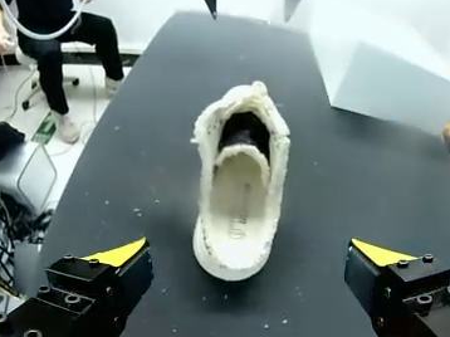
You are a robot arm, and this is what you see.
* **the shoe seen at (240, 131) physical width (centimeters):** 7.9
